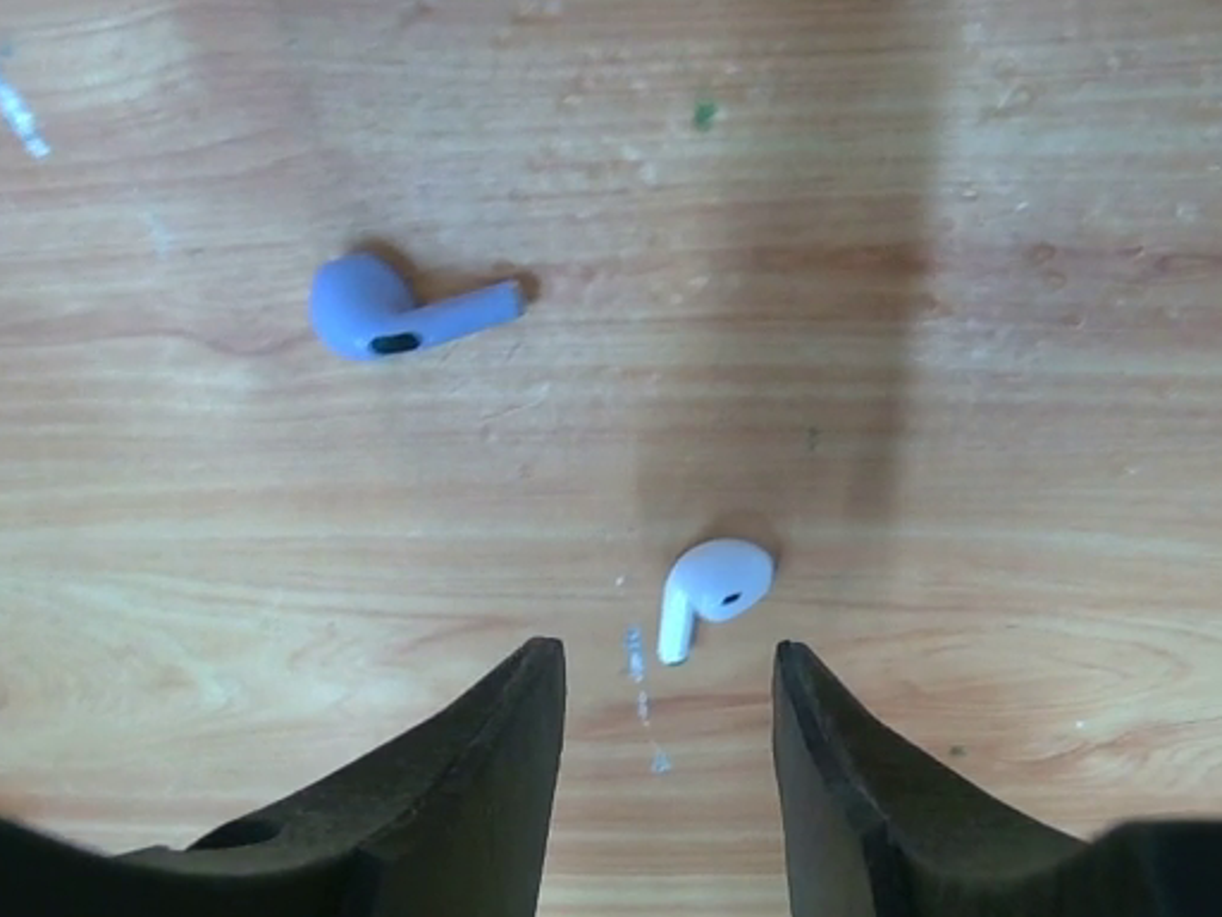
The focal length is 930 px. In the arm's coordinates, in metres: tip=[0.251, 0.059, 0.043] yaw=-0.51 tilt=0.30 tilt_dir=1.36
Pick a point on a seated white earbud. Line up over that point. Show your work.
Seated white earbud: at (721, 576)
Going straight down, the gripper lands at: (684, 572)
Offset right in the image ≈ 0.007 m
Offset up in the image ≈ 0.000 m
Image right, in the arm's axes = (cos(yaw), sin(yaw)) = (cos(-0.51), sin(-0.51)) = (0.873, -0.488)
Image up, in the arm's axes = (-sin(yaw), cos(yaw)) = (0.488, 0.873)
Move = offset right * image right + offset up * image up = 0.007 * (0.873, -0.488) + 0.000 * (0.488, 0.873) = (0.006, -0.003) m
Goal = tip + move = (0.251, 0.059) + (0.006, -0.003) = (0.257, 0.056) m
Distance to move = sqrt(0.006^2 + (-0.003)^2) = 0.007 m
Already lined up (within 0.02 m)? 0.007 < 0.02, so yes
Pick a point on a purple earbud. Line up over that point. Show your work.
Purple earbud: at (366, 314)
Going straight down, the gripper lands at: (684, 572)
Offset right in the image ≈ -0.048 m
Offset up in the image ≈ 0.050 m
Image right, in the arm's axes = (cos(yaw), sin(yaw)) = (cos(-0.51), sin(-0.51)) = (0.873, -0.488)
Image up, in the arm's axes = (-sin(yaw), cos(yaw)) = (0.488, 0.873)
Move = offset right * image right + offset up * image up = -0.048 * (0.873, -0.488) + 0.050 * (0.488, 0.873) = (-0.018, 0.067) m
Goal = tip + move = (0.251, 0.059) + (-0.018, 0.067) = (0.233, 0.126) m
Distance to move = sqrt((-0.018)^2 + 0.067^2) = 0.069 m
Already lined up (within 0.02 m)? 0.069 >= 0.02, so no
